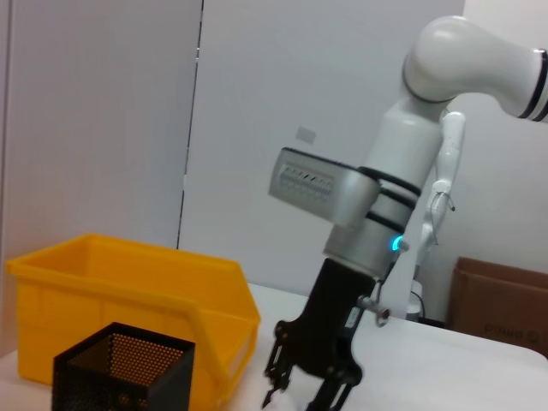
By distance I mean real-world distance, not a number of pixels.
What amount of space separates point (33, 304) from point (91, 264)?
0.391 feet

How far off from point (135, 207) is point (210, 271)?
24.2 cm

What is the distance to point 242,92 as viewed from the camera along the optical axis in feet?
2.819

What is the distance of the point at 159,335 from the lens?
0.401 m

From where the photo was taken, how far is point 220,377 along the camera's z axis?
452 mm

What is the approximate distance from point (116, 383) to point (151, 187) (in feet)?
1.649

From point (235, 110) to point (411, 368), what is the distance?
0.480 metres

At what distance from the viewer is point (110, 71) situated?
25.73 inches

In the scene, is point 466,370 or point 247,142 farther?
point 247,142

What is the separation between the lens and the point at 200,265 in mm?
578

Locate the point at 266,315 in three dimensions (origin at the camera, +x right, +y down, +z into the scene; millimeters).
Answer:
(-2, 156, 754)

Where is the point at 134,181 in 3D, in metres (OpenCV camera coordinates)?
(-0.193, -0.037, 0.756)

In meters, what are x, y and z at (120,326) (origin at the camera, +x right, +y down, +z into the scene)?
(-0.115, 0.093, 0.409)

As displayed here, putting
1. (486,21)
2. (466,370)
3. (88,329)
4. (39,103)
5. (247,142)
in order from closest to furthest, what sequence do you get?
1. (88,329)
2. (39,103)
3. (466,370)
4. (247,142)
5. (486,21)

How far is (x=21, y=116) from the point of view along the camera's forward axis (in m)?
0.527

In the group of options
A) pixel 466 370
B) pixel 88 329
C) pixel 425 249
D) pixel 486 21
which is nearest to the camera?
pixel 88 329

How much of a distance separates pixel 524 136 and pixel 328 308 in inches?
101.81

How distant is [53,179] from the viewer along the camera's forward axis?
23.15 inches

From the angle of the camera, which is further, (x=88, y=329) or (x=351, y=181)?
(x=88, y=329)

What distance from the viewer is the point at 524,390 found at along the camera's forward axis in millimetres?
631

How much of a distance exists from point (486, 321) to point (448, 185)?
0.710 meters

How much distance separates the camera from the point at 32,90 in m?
0.535

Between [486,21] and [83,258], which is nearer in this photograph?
[83,258]
